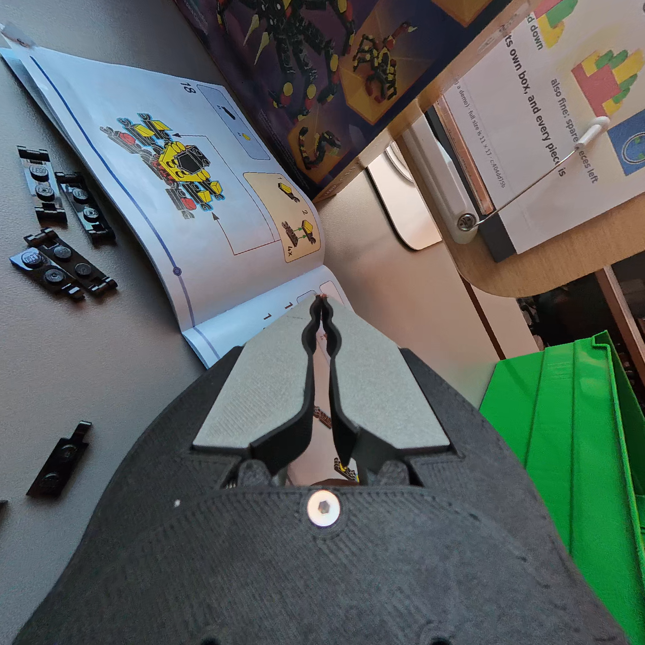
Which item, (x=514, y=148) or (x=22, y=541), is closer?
(x=22, y=541)

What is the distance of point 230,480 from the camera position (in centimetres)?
5.8

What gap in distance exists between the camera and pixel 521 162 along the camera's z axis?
0.181 metres

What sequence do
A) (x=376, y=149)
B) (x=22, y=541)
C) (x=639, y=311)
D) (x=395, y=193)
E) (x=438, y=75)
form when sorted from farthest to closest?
1. (x=639, y=311)
2. (x=395, y=193)
3. (x=376, y=149)
4. (x=438, y=75)
5. (x=22, y=541)

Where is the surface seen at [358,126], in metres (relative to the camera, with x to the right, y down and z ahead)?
(0.020, -0.107, 0.147)

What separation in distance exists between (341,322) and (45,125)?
0.467ft

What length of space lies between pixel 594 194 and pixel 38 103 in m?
0.297

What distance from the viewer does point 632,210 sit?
0.177 metres

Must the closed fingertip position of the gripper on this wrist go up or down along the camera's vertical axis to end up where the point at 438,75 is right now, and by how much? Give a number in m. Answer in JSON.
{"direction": "up", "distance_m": 0.095}

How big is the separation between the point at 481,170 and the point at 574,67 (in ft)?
0.223

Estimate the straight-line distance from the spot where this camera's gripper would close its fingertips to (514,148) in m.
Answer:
0.165

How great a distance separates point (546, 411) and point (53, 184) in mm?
333

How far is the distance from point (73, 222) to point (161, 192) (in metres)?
0.035

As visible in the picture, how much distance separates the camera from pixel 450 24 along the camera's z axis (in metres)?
0.109

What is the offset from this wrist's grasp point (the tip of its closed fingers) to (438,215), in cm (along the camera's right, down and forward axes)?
(8.7, -6.6, 5.0)

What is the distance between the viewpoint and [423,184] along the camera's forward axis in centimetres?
19.9

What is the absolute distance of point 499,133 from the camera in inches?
7.03

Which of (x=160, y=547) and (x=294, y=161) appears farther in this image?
(x=294, y=161)

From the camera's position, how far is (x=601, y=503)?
0.142 metres

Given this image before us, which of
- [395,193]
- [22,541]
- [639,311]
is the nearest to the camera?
[22,541]

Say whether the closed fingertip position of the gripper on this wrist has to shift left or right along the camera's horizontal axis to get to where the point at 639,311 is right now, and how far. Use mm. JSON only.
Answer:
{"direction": "right", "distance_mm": 2035}

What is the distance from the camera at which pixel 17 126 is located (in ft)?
0.338

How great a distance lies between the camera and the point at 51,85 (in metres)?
0.104

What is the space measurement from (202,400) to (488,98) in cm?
23.9

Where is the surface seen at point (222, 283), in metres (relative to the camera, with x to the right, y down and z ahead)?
(-0.046, -0.018, 0.126)

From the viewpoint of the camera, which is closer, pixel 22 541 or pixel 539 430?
pixel 22 541

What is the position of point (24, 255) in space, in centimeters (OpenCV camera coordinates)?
(-10.0, -2.3, 9.1)
